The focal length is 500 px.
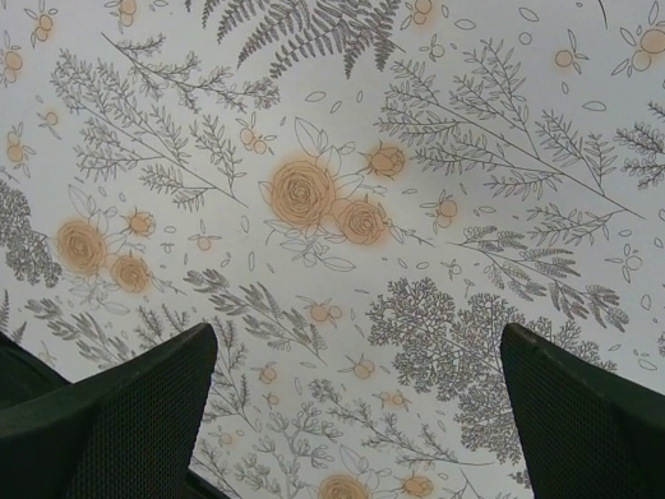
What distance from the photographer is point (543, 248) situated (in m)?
0.28

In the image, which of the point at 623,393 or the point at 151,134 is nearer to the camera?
the point at 623,393

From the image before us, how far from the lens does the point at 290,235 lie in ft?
1.05

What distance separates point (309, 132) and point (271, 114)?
0.03 m

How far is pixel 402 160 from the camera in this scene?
289mm

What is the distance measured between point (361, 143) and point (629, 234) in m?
0.16

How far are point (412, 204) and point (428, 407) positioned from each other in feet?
0.44

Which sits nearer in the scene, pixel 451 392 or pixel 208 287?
pixel 451 392

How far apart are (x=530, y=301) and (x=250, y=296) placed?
17.8cm

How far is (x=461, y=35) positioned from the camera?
0.872ft

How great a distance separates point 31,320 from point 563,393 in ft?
1.34

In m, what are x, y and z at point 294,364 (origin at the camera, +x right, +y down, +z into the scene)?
(-0.026, 0.078, 0.340)

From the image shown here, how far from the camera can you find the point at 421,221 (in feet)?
0.97

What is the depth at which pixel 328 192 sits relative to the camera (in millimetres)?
306

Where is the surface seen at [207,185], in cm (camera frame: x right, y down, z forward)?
(-7.9, -4.0, 32.7)

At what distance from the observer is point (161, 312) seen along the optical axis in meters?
0.36

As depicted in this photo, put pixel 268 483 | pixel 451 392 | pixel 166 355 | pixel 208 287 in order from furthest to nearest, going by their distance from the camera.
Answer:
1. pixel 268 483
2. pixel 208 287
3. pixel 451 392
4. pixel 166 355

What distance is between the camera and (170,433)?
114mm

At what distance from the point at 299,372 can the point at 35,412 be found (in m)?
0.27

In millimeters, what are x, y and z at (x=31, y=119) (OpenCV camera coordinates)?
(-203, -88, 351)

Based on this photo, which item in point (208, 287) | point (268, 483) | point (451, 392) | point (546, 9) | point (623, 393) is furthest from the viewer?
point (268, 483)

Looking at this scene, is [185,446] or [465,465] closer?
[185,446]

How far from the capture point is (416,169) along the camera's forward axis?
11.34 inches
